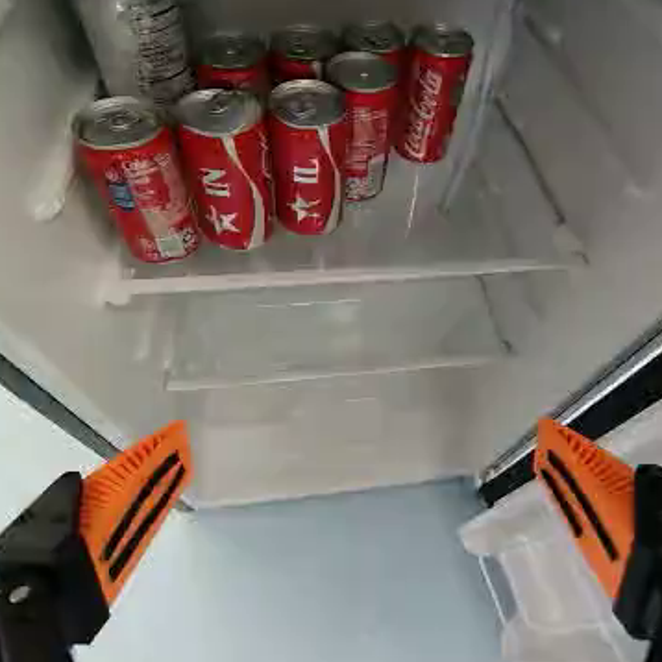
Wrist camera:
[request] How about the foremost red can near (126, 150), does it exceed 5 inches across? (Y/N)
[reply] N
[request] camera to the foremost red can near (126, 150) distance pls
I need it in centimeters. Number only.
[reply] 26.2
